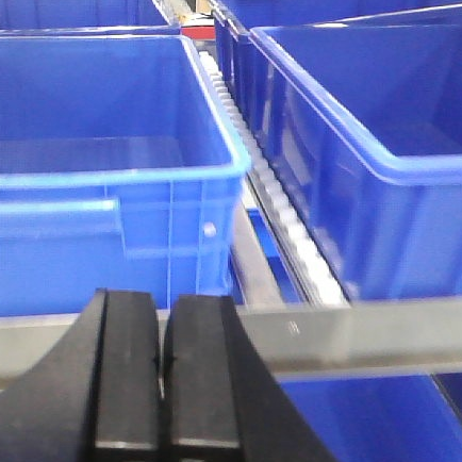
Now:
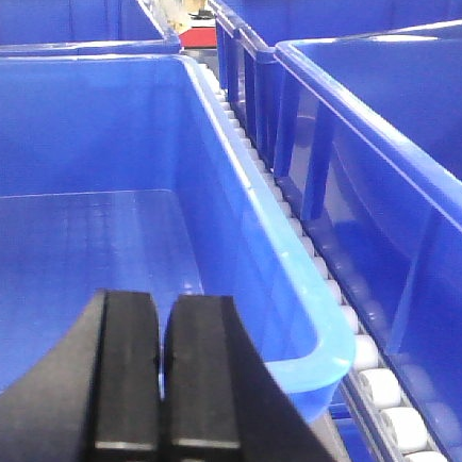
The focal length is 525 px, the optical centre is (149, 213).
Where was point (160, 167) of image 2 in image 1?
[165, 119]
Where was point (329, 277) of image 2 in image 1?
[282, 192]
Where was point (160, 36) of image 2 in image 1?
[166, 23]
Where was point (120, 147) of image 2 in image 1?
[136, 103]
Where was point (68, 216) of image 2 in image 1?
[98, 152]
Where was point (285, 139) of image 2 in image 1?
[258, 102]
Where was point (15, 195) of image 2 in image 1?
[60, 139]
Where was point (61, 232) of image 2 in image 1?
[93, 162]
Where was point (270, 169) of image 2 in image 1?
[249, 126]
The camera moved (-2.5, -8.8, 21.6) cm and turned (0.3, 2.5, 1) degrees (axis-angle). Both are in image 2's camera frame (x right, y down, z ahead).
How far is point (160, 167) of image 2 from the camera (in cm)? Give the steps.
Same point in image 1: (165, 119)
Lens distortion: small
Corrected for the turn = (165, 119) rotated by (-0.3, -2.5, -1) degrees = (140, 122)
Disparity in y = 122 − 167 = -45 px
Pixels from centre = 122 − 213 = -91 px
Depth = (focal length × move down − pixels from centre × move ahead) ÷ disparity = (525 × (-8.8) − (-91) × 21.6) ÷ (-45) = (-4620 − (-1965.6)) ÷ (-45) = -2654.4 ÷ (-45) = 59.0 cm
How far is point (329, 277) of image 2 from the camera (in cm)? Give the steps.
Same point in image 1: (282, 192)
Lens distortion: small
Corrected for the turn = (282, 192) rotated by (-0.3, -2.5, -1) degrees = (257, 193)
Disparity in y = 193 − 277 = -84 px
Pixels from centre = 193 − 213 = -20 px
Depth = (focal length × move down − pixels from centre × move ahead) ÷ disparity = (525 × (-8.8) − (-20) × 21.6) ÷ (-84) = (-4620 − (-432)) ÷ (-84) = -4188 ÷ (-84) = 49.9 cm
